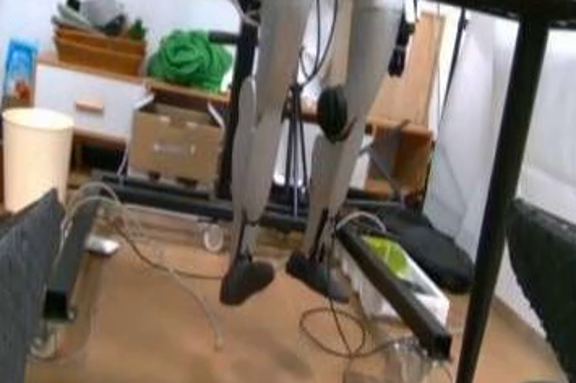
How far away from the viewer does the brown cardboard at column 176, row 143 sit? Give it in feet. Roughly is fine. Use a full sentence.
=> The z-distance from the camera to the brown cardboard at column 176, row 143 is 7 ft.
